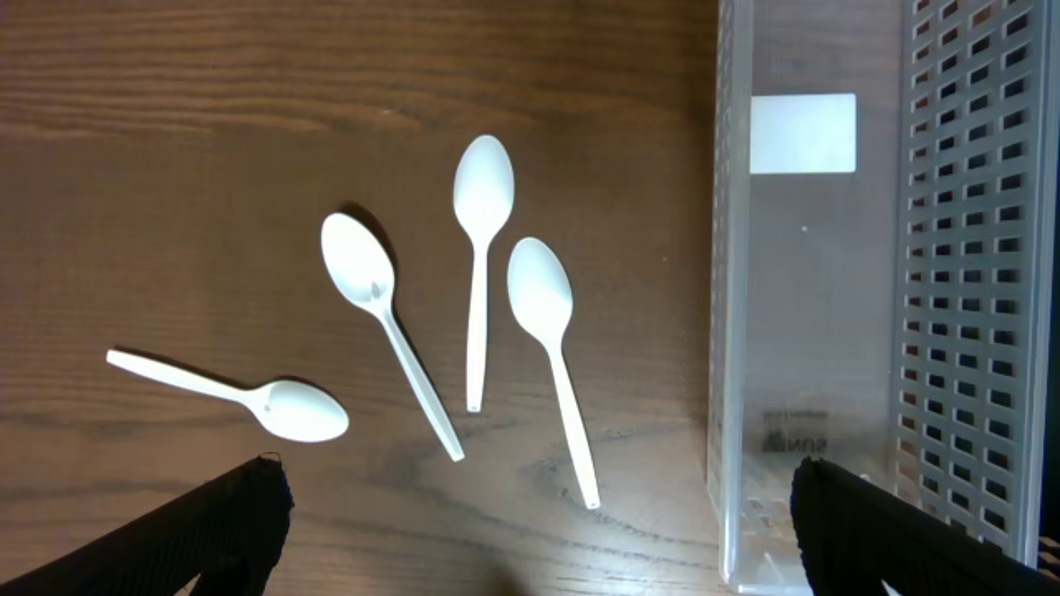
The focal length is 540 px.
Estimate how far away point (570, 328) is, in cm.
32.7
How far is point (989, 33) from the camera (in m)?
0.246
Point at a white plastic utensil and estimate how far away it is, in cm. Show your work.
Location: (484, 187)
Edge pixels: (483, 136), (483, 378)
Size in the image = 378 - 136 = 242 px
True size ≈ 14.8 cm
Distance = focal length * true size / size in the image = 540 * 14.8 / 242 = 33.0 cm
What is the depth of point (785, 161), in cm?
31.1
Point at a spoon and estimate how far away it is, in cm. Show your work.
Location: (539, 287)
Edge pixels: (524, 239), (599, 501)
Size in the image = sqrt((599 - 524)^2 + (501 - 239)^2) = 273 px
True size ≈ 16.6 cm
Distance = focal length * true size / size in the image = 540 * 16.6 / 273 = 32.8 cm
